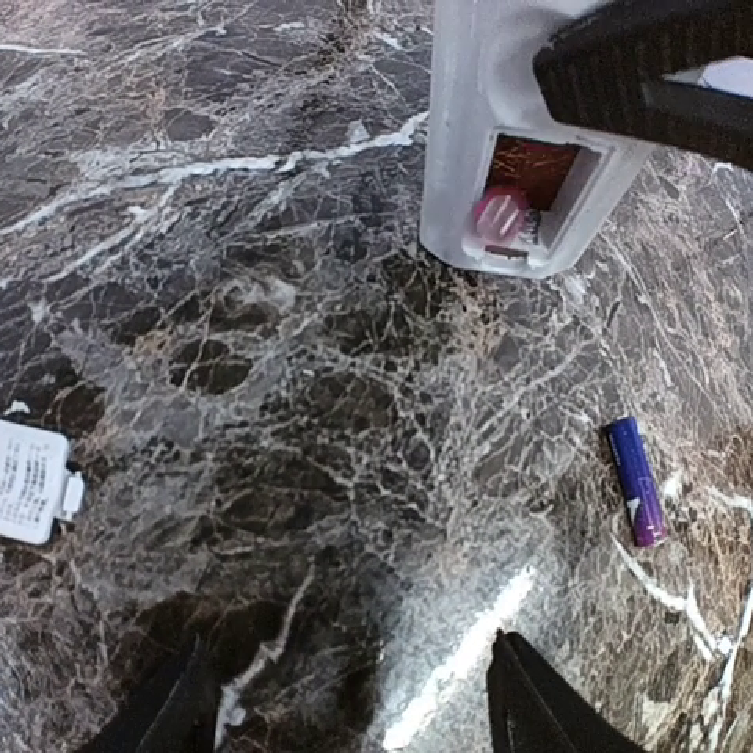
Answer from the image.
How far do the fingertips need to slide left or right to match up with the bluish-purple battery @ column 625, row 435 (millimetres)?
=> right by 87
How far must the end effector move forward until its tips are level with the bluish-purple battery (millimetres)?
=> 72
